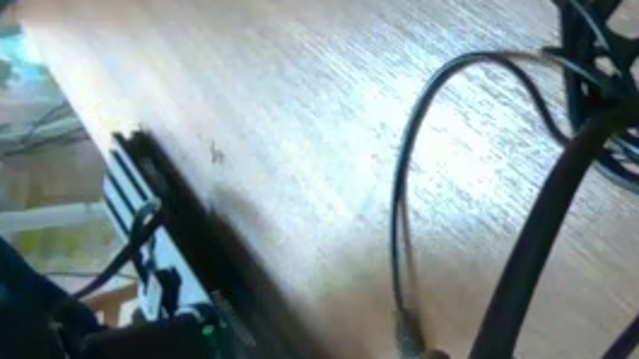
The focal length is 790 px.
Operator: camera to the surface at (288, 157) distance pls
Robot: Looks like 418 mm.
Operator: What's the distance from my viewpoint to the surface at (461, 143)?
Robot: Around 303 mm.
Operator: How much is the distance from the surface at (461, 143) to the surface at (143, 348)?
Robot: 201 mm or so.
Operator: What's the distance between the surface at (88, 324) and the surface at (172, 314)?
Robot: Close to 66 mm.
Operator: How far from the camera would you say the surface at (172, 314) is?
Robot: About 484 mm from the camera.
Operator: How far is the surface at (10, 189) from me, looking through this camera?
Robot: It's 2697 mm away.
